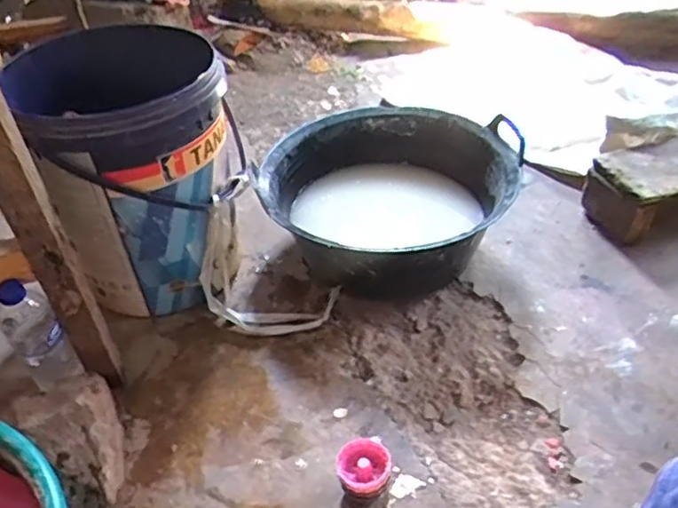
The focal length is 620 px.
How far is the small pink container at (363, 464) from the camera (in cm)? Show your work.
Edge pixels: (363, 437), (363, 499)
True span ≈ 7.6 cm
Span in pixels = 499 - 437 = 62 px
Depth = focal length * true span / span in pixels = 620 * 7.6 / 62 = 76.0 cm
